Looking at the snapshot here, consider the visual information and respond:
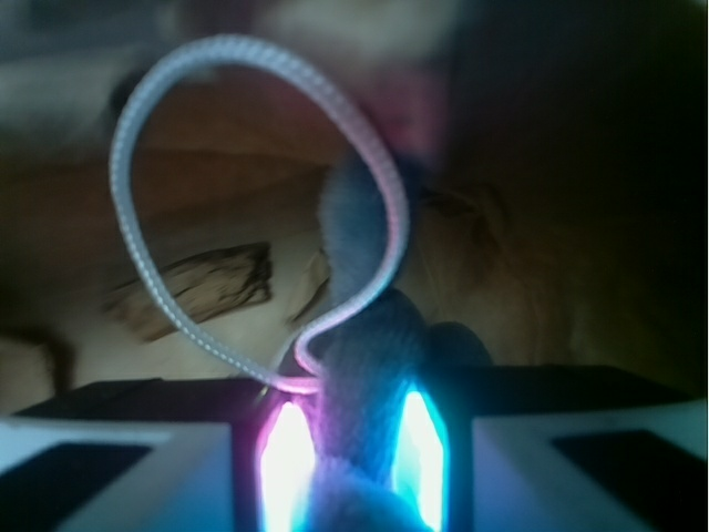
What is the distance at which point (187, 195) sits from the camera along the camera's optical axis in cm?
13.9

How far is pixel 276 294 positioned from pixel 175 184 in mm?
57

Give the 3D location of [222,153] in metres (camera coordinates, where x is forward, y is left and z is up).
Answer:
(0.138, 0.044, 0.045)

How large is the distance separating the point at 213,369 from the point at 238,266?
4.3 cm

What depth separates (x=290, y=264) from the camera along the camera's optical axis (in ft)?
0.479

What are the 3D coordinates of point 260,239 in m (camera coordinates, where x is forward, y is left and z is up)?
(0.146, 0.030, 0.012)

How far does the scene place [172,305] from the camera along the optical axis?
0.465 ft

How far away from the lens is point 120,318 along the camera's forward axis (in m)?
0.143

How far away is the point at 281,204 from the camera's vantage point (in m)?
0.144

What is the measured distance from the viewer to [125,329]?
144mm

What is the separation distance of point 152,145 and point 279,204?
5.1 centimetres

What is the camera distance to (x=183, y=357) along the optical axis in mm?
144

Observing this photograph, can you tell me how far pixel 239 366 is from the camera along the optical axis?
14.3 centimetres

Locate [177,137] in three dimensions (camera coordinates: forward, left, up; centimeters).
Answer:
(13.3, 5.9, 4.9)

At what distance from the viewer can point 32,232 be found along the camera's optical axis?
13.2 cm

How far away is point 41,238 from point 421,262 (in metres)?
0.149

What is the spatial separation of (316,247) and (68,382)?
11.5cm

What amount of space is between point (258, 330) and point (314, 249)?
39mm
